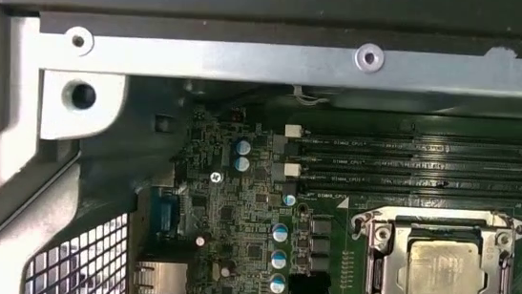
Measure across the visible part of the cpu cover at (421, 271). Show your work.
Physical span ≈ 8.2 cm
Edges: (365, 268), (510, 278)
Span in pixels = sqrt((510 - 365)^2 + (278 - 268)^2) = 145 px
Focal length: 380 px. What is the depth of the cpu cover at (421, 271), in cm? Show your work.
Depth = focal length * physical span / span in pixels = 380 * 8.2 / 145 = 21.5 cm
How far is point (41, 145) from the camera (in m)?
0.068
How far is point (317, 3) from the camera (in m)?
0.063
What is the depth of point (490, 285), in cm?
21.0
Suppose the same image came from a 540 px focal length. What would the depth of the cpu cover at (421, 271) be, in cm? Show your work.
Depth = focal length * physical span / span in pixels = 540 * 8.2 / 145 = 30.5 cm
